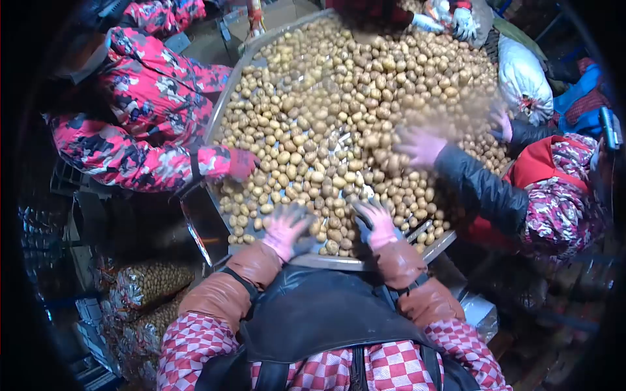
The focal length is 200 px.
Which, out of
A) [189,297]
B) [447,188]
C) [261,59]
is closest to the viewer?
[189,297]

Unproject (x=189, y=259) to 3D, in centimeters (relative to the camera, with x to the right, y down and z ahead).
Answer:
(-119.0, 55.8, 137.4)

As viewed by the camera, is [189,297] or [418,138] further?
[418,138]

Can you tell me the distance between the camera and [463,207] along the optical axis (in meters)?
0.509

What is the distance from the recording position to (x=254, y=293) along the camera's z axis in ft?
1.317

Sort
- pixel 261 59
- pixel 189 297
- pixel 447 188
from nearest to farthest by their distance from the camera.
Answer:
pixel 189 297 → pixel 447 188 → pixel 261 59

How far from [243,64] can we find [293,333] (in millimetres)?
844

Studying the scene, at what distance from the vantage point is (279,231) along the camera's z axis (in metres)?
0.488

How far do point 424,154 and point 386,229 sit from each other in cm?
24.6

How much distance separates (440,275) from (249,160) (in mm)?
1057

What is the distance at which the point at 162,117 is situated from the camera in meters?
0.385

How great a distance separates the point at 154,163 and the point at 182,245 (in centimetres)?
140.4

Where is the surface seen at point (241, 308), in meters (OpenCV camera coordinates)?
(-0.175, 0.234, 0.341)

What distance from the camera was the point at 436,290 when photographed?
346 mm

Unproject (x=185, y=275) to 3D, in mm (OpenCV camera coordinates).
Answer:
(-1077, 615, 1165)

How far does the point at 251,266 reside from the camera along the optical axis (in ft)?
1.356

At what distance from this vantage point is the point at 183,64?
1.379 ft

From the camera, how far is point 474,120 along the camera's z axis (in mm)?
506

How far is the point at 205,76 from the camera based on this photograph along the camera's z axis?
0.551 m

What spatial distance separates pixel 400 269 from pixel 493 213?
0.952 ft

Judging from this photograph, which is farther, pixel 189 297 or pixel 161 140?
pixel 161 140

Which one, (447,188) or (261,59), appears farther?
(261,59)

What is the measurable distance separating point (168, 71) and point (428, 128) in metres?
0.766
